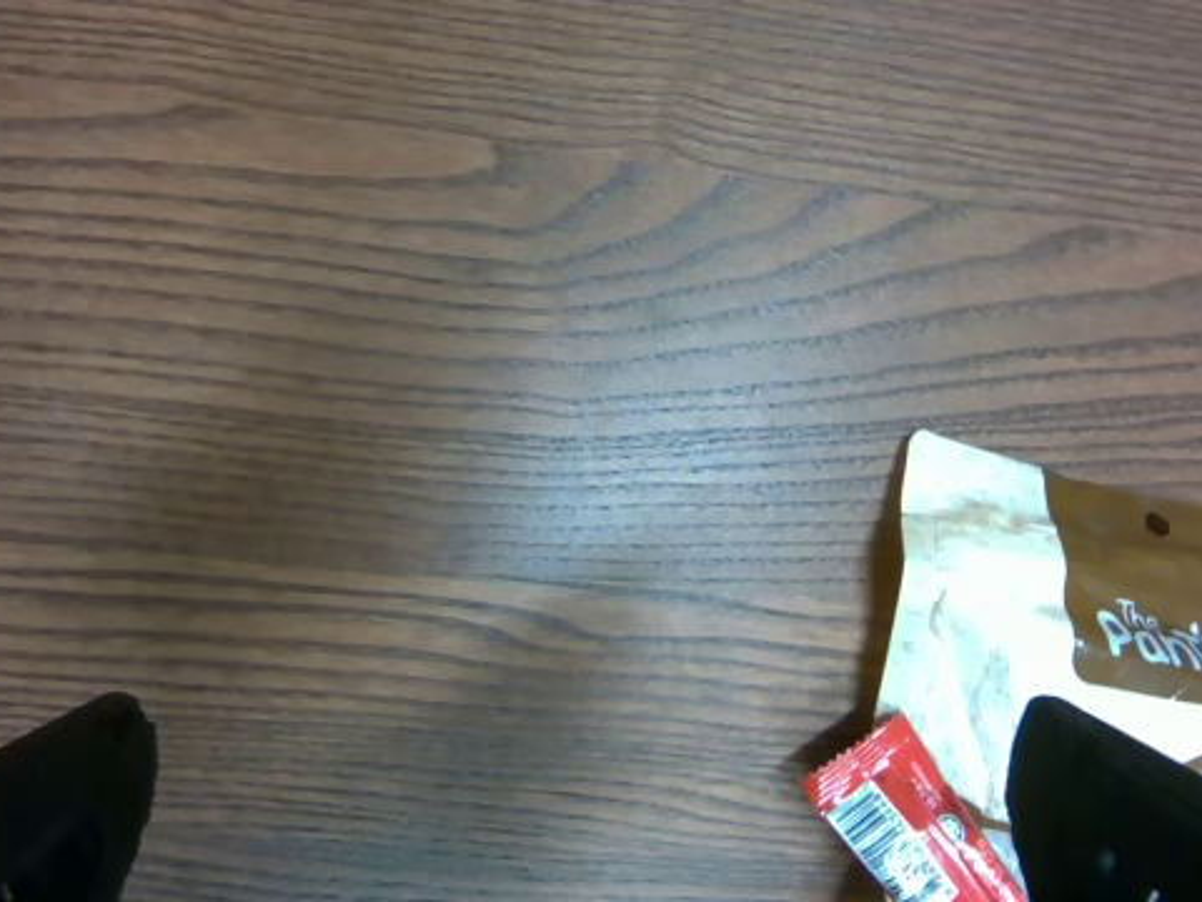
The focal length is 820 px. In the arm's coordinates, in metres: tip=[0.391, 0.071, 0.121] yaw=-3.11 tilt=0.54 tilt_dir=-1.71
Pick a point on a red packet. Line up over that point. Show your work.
Red packet: pixel (882, 798)
Where the gripper would land: (518, 613)
Gap right in the image ≈ 0.095 m
Gap up in the image ≈ -0.046 m
Image right, in the arm's axes = (cos(yaw), sin(yaw)) = (cos(-3.11), sin(-3.11)) = (-1.000, -0.032)
Image up, in the arm's axes = (-sin(yaw), cos(yaw)) = (0.032, -1.000)
Move = gap right × image right + gap up × image up = 0.095 × (-1.000, -0.032) + (-0.046) × (0.032, -1.000) = (-0.096, 0.043) m
Goal = tip + move = (0.391, 0.071) + (-0.096, 0.043) = (0.295, 0.114) m
Length of the move = √((-0.096)² + 0.043²) = 0.105 m
Lined up to begin with (within 0.02 m)? 0.105 ≥ 0.02, so no
